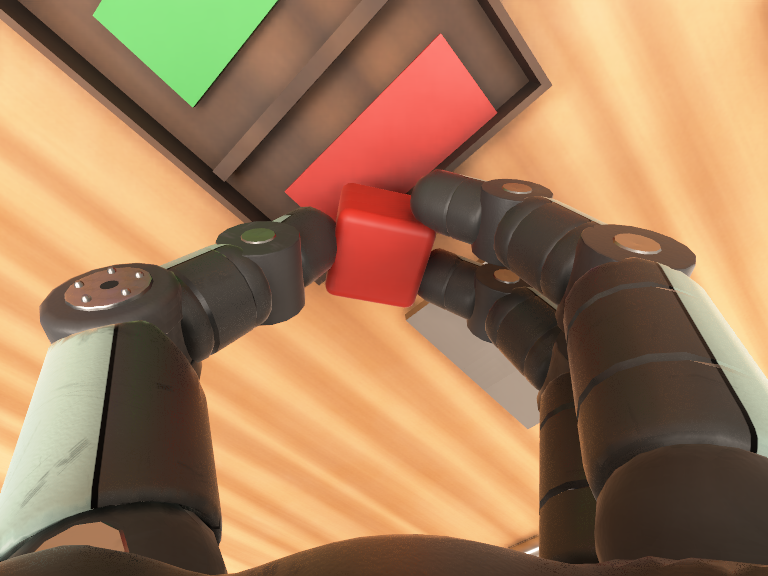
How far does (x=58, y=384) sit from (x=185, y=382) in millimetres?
19

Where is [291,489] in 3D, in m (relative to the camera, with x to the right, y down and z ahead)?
(-0.073, 0.160, 0.325)

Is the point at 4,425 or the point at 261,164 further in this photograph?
the point at 4,425

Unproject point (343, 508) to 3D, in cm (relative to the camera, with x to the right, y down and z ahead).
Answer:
(-3.4, 18.3, 34.1)

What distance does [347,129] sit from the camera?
0.172 metres

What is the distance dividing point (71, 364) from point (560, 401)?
3.93 inches

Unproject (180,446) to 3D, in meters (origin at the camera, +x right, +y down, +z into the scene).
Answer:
(-0.032, 0.025, 0.064)

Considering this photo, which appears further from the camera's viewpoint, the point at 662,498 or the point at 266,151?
the point at 266,151

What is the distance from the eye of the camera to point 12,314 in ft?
0.755

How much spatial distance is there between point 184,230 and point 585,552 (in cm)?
20.6

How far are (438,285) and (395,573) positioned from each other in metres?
0.119

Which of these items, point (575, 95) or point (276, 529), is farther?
point (276, 529)

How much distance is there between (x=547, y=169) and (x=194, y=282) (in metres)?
0.166

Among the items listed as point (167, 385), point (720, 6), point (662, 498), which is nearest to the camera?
point (662, 498)

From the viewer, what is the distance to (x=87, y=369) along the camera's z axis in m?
0.070

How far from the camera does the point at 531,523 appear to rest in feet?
1.186

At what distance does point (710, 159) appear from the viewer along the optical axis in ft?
0.640

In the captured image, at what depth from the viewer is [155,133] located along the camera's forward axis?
6.51 inches

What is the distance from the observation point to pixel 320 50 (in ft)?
0.491

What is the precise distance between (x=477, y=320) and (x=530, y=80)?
0.333 feet

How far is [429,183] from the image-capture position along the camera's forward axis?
0.135 m

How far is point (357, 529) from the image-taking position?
0.359m

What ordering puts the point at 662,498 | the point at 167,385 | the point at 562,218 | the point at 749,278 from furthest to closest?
the point at 749,278 → the point at 562,218 → the point at 167,385 → the point at 662,498
